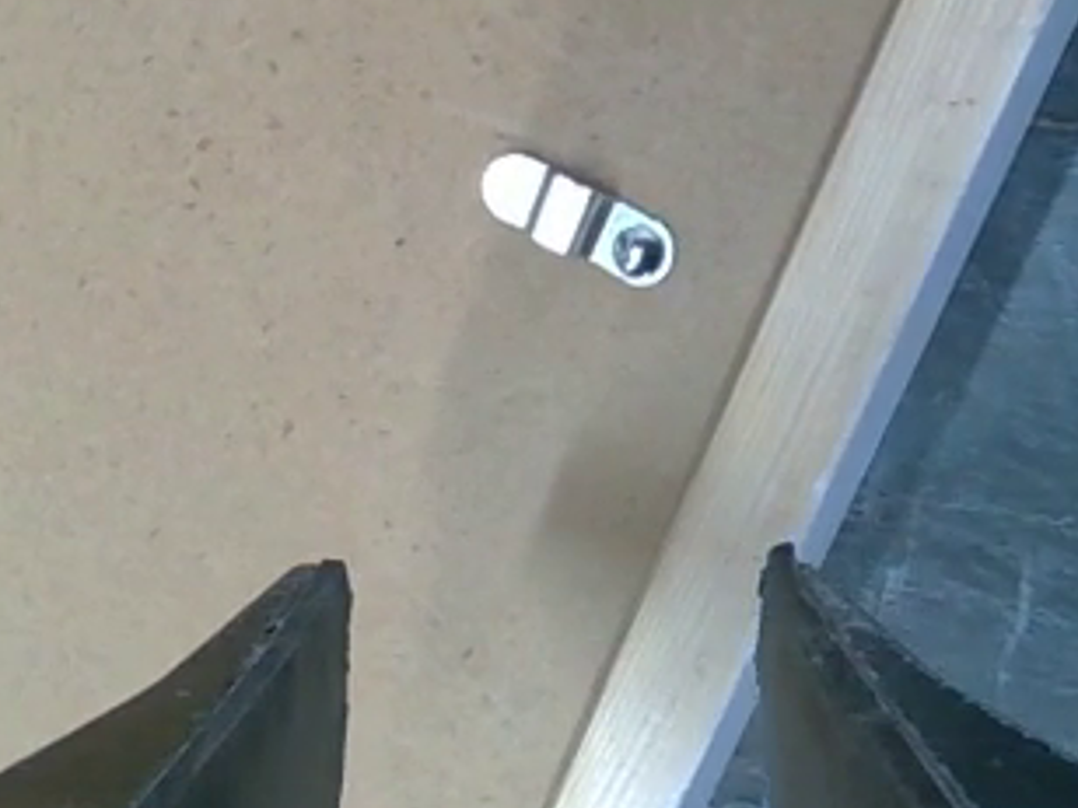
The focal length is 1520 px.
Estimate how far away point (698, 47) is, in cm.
16.1
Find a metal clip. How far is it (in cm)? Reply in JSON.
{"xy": [575, 218], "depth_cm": 17.2}
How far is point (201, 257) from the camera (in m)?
0.202
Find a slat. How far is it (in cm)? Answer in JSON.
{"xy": [946, 71], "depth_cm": 14.9}
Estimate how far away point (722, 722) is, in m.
0.177
